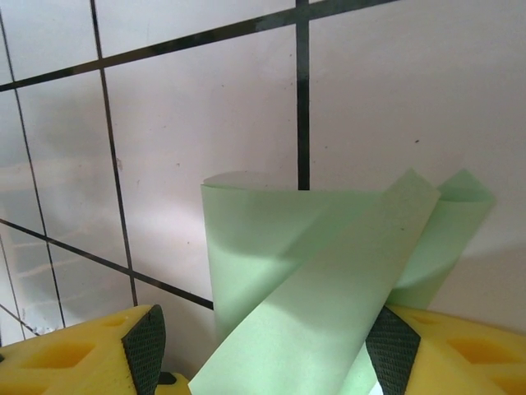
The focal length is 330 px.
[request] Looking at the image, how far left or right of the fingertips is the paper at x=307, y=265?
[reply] Right: 0.011 m.
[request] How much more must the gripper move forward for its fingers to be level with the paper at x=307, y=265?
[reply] 0.007 m.
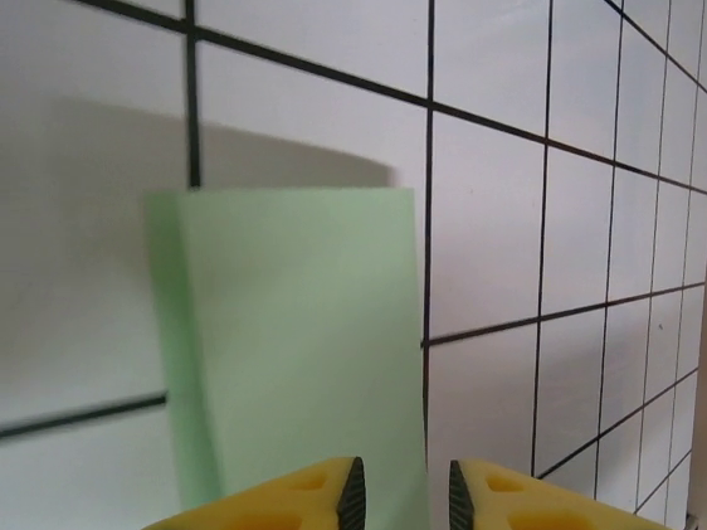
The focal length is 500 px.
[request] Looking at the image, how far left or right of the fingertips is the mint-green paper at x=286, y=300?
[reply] Left: 0.039 m.
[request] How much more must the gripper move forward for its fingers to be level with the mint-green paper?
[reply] 0.076 m.
